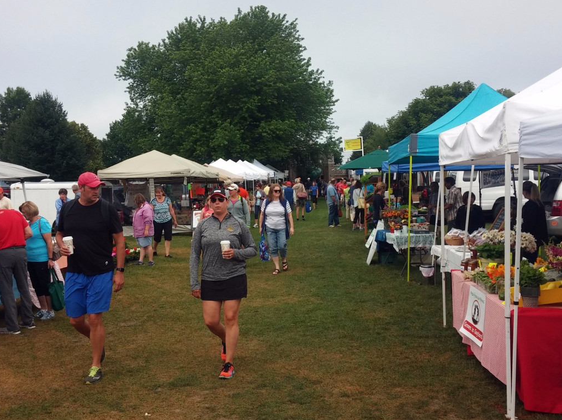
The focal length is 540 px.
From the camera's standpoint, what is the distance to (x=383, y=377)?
16.7ft

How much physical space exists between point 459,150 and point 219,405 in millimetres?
3591

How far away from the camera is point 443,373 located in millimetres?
5165

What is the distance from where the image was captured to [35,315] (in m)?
7.86

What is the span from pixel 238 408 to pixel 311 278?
19.5 feet

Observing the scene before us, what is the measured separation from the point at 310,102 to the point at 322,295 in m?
33.1

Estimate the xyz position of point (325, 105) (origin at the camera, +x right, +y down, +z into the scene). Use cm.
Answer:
(353, -832, 4263)

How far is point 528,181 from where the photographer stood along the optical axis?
7.76 meters

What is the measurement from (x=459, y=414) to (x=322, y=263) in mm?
7987

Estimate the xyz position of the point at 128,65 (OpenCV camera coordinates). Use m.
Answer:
(-13.80, -13.07, 48.78)

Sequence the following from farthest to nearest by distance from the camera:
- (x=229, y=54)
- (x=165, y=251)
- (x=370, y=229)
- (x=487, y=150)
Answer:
1. (x=229, y=54)
2. (x=370, y=229)
3. (x=165, y=251)
4. (x=487, y=150)

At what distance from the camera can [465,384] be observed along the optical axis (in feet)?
15.9

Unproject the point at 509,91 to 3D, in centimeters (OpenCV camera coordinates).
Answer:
(2492, -1292, 5845)

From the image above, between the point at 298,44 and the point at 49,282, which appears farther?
the point at 298,44

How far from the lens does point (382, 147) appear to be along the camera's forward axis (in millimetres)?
70261

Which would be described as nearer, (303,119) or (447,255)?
(447,255)

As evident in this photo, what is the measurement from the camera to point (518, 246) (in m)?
3.99

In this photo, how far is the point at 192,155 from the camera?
3941 centimetres

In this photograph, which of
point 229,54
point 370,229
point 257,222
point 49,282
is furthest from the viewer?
point 229,54

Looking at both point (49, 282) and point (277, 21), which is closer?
point (49, 282)

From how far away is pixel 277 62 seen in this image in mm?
38081

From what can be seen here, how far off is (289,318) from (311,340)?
1064 mm

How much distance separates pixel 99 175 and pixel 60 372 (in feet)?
42.2
